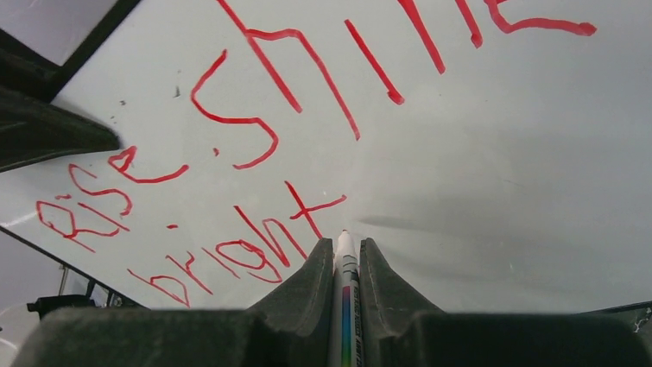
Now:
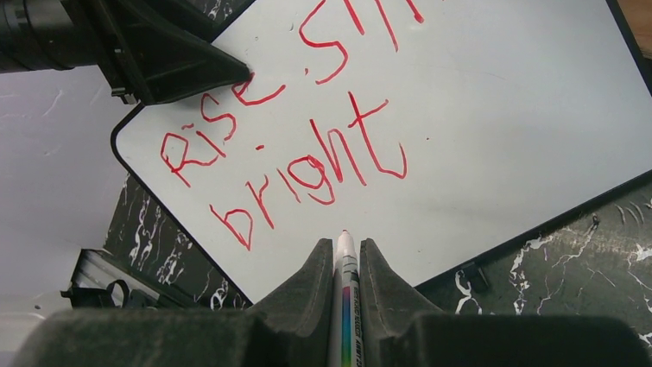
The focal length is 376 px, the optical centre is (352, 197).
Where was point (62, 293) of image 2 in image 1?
[29, 306]
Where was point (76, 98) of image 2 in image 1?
hidden
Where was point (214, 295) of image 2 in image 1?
hidden
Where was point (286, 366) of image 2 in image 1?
on the gripper
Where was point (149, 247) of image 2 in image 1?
hidden
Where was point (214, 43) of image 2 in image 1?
moved
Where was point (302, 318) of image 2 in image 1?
on the gripper
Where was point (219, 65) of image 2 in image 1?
moved
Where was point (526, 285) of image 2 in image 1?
out of view
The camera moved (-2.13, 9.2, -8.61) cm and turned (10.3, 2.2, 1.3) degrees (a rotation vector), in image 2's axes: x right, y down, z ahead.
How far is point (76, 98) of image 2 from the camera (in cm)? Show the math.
Same point in image 1: hidden, so can't triangulate
Estimated depth: about 71.2 cm
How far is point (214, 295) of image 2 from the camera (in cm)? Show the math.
Same point in image 1: hidden, so can't triangulate
Estimated depth: about 54.9 cm
